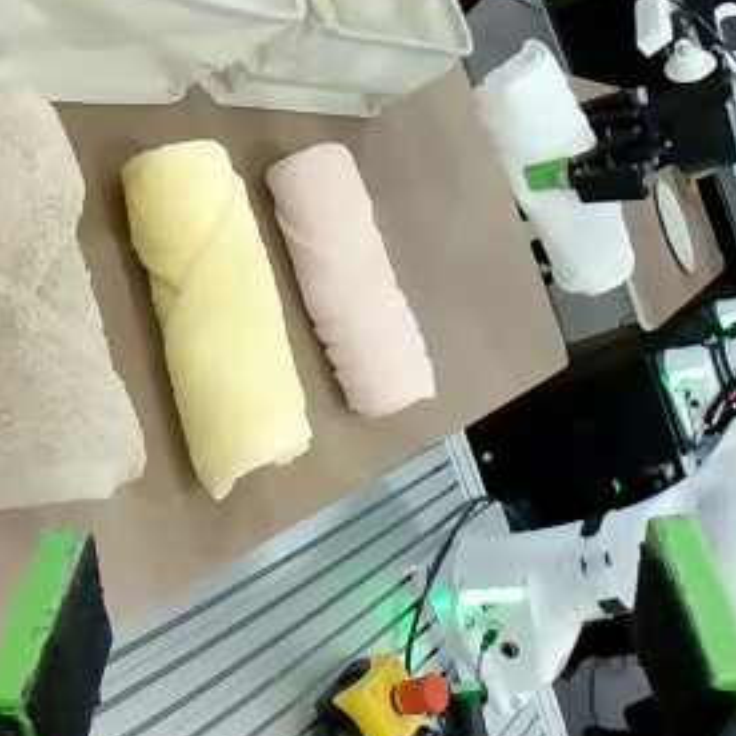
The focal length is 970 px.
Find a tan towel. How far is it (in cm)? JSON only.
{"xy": [44, 417], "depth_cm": 42.1}
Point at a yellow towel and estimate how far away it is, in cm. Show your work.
Pixel: (190, 217)
Edge pixels: (172, 145), (258, 464)
Apparent size = √((258 − 172)² + (464 − 145)²) = 330 px
Real size ≈ 20.4 cm
Distance = focal length × real size / apparent size = 970 × 20.4 / 330 = 60.0 cm
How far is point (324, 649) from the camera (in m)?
0.859
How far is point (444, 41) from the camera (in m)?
0.930
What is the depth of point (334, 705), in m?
0.810
